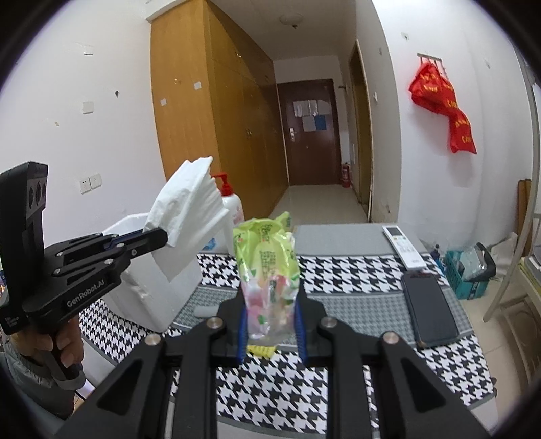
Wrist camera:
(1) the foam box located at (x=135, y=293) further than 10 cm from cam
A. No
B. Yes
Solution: B.
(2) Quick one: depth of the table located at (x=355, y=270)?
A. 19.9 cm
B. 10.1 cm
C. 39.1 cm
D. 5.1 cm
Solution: C.
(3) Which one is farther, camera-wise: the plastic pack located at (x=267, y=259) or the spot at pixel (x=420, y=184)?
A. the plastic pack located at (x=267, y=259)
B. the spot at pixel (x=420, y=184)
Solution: B.
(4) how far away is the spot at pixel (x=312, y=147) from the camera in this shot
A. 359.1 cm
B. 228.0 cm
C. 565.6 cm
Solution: A.
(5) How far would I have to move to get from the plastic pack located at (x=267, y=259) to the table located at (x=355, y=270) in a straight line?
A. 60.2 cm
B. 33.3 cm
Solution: B.
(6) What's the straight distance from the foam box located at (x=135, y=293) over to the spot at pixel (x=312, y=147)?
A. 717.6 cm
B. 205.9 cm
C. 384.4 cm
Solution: C.
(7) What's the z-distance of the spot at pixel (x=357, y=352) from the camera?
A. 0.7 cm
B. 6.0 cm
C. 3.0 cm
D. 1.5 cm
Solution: B.
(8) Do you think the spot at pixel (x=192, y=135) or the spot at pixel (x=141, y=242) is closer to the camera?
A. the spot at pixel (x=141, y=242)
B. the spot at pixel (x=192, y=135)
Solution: A.
